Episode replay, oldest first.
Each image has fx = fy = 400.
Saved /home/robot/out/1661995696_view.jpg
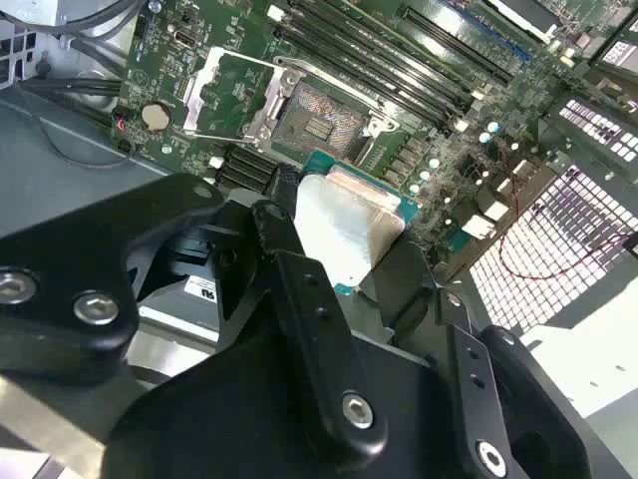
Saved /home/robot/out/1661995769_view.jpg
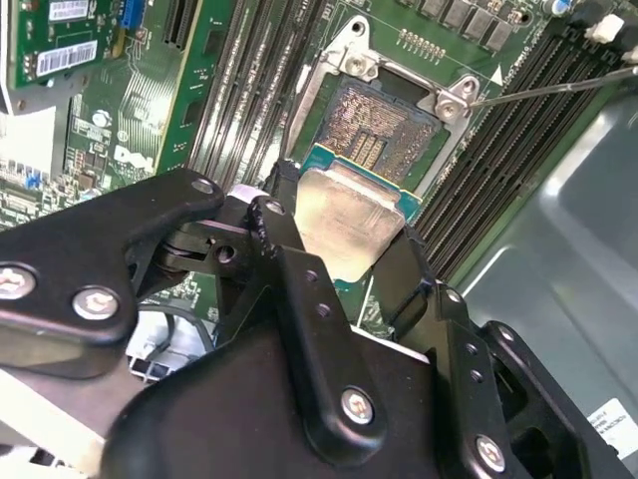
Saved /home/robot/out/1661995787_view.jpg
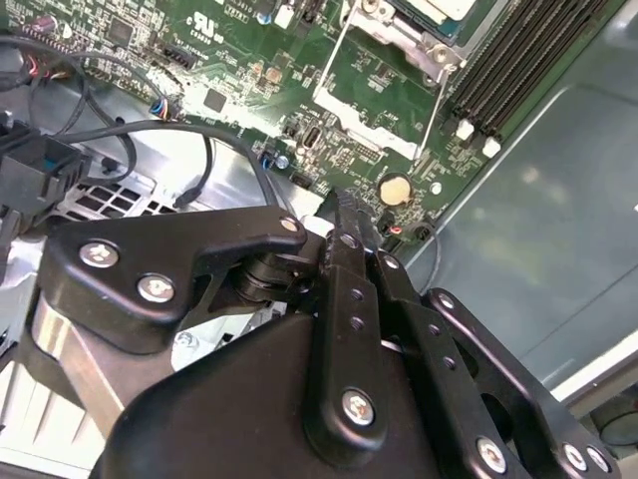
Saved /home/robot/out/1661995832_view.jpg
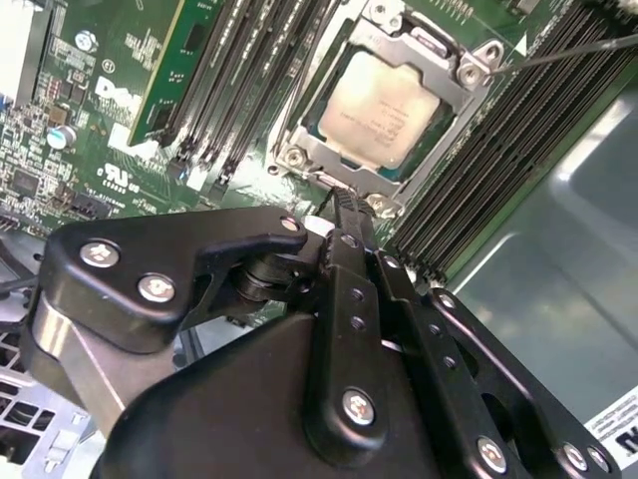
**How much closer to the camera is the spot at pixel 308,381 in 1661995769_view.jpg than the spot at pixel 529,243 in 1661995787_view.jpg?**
12.9 cm

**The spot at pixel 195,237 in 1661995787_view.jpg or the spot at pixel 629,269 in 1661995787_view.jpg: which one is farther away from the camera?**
The spot at pixel 629,269 in 1661995787_view.jpg

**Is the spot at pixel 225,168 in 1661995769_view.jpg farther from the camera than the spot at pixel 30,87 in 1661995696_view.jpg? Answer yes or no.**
No

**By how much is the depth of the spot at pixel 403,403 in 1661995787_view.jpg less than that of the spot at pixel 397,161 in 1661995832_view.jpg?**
10.6 cm

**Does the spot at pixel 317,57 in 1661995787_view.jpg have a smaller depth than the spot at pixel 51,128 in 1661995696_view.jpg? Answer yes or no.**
Yes

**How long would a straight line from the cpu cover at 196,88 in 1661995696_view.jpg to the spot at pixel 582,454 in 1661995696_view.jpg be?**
About 24.8 cm

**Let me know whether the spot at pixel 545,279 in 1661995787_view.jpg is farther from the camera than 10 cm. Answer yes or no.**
Yes

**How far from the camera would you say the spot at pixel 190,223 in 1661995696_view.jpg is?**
About 9.5 cm

